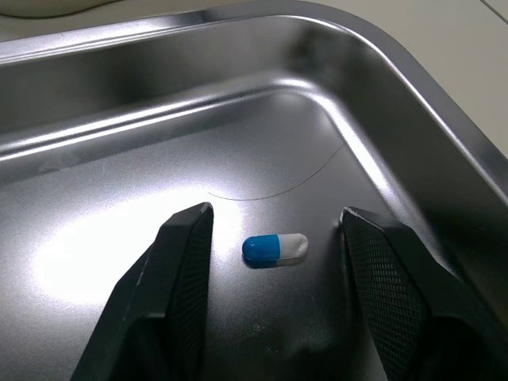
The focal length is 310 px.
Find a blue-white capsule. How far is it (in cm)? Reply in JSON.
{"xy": [272, 250], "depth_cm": 9.6}
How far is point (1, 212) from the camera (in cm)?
9.8
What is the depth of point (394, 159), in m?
0.112
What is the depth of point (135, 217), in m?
0.102
